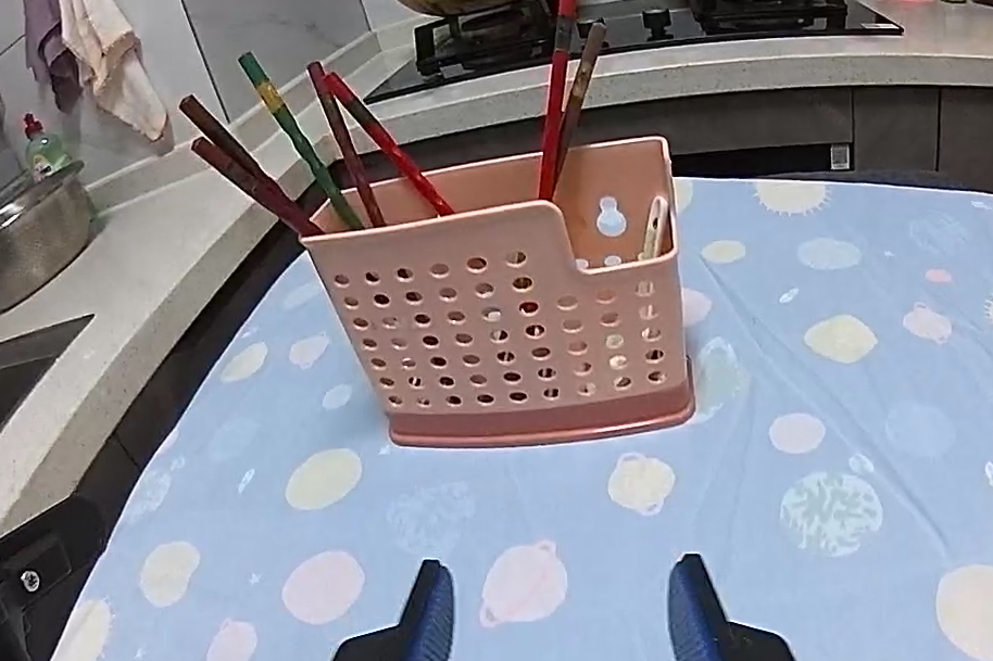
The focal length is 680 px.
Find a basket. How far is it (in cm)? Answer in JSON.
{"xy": [487, 338], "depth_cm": 34.3}
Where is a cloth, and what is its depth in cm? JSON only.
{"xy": [95, 29], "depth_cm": 65.0}
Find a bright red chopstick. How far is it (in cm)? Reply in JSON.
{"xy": [336, 83], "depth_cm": 31.4}
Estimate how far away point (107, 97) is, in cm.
73.3
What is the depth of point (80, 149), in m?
0.824
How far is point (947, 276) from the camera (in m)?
0.426
